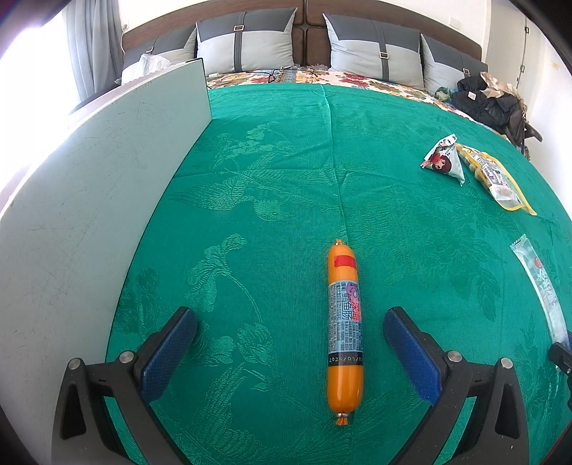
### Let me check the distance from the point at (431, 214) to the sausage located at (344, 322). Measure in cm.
13 centimetres

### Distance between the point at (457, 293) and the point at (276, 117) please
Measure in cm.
28 centimetres

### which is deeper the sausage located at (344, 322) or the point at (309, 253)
The point at (309, 253)

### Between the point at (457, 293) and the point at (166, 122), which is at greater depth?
The point at (166, 122)

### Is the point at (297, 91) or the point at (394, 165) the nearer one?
The point at (394, 165)

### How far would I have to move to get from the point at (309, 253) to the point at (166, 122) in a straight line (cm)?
17 centimetres

